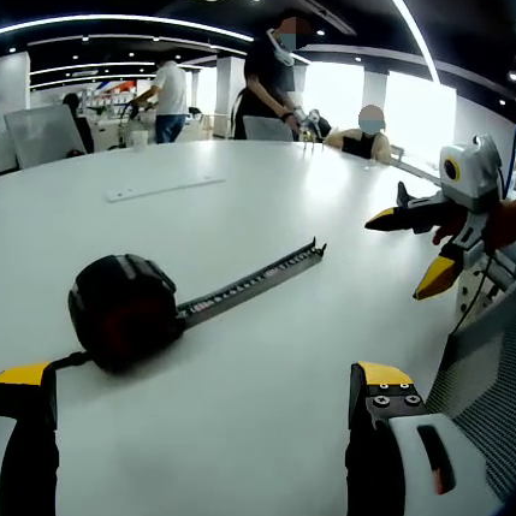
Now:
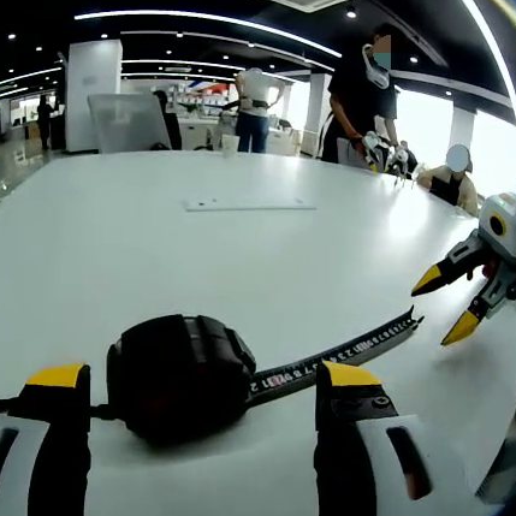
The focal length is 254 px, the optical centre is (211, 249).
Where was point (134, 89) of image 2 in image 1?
[43, 100]
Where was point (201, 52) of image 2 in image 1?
[107, 52]
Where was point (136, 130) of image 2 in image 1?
[51, 141]
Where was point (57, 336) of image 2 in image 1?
[23, 319]
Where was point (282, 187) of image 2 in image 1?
[193, 167]
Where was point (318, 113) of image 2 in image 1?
[227, 96]
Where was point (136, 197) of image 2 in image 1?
[63, 200]
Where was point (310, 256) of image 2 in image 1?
[220, 218]
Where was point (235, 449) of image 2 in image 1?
[183, 365]
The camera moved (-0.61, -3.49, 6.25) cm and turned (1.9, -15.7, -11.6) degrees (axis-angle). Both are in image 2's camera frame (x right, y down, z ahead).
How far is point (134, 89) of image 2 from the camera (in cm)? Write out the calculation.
Match in image 1: (43, 100)
Lens distortion: too large to triangulate
Depth ≈ 477.6 cm
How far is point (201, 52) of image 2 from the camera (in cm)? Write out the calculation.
Match in image 1: (107, 52)
Lens distortion: too large to triangulate
Depth ≈ 453.8 cm
